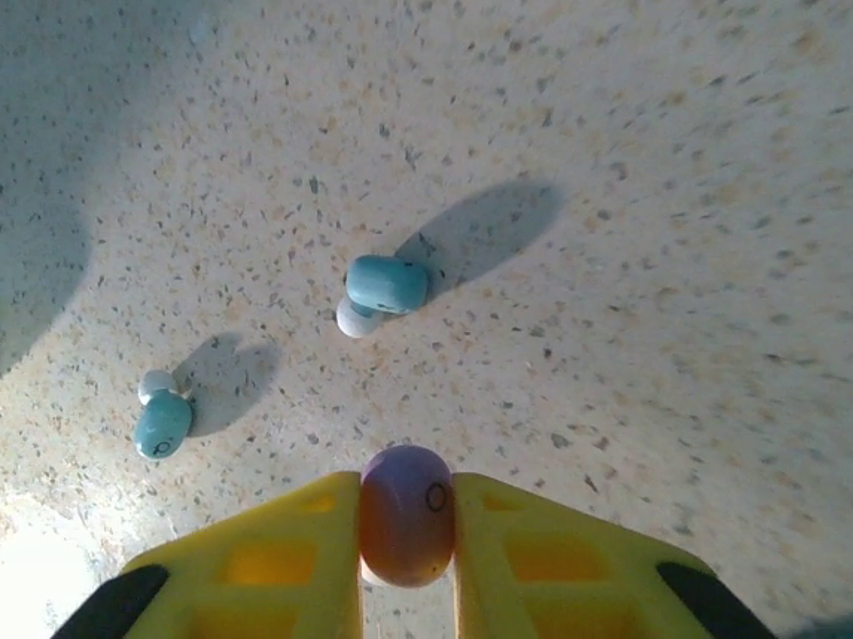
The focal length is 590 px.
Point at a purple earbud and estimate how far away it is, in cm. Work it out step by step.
Location: (405, 504)
Opposite edges: (407, 444), (407, 587)
Span in the image = 587 - 444 = 143 px
Real span ≈ 2.1 cm
Distance = focal length · real span / span in the image = 590 · 2.1 / 143 = 8.7 cm
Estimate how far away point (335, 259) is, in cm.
16.8
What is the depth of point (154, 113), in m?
0.201
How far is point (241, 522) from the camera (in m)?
0.074
